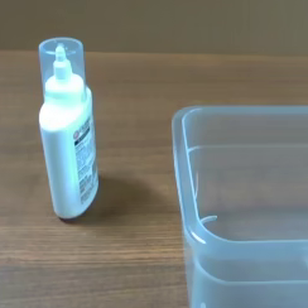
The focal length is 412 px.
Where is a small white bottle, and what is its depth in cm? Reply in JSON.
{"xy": [67, 148], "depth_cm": 29.1}
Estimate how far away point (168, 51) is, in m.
0.63
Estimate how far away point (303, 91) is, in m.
0.55
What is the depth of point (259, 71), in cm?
59.4
